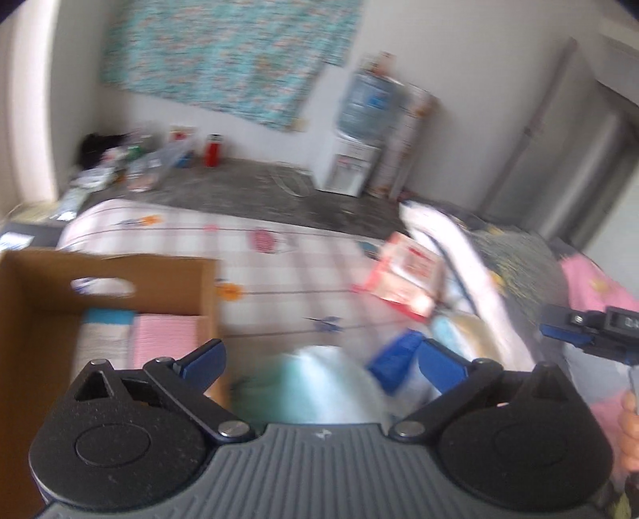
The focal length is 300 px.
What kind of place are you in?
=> You are in a room with white walls and a grey floor, beside a bed or mattress with a checked cover.
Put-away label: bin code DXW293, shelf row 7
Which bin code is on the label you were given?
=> The bin code on the label is DXW293.
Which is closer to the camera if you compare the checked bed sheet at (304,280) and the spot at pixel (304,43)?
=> The checked bed sheet at (304,280).
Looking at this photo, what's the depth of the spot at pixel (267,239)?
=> Approx. 524 millimeters.
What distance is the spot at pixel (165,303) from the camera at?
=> Approx. 309 millimeters.
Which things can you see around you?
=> There is an open cardboard box, a checked sheet, a water dispenser with a blue bottle, a patterned teal cloth on the wall, a red can-like object, some plastic bags and a red-and-white package.
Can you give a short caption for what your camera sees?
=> A gripper with blue-tipped jaws hovers near a cardboard box and a cluttered checked sheet in a white-walled room.
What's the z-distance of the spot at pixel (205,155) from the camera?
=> Approx. 1563 millimeters.
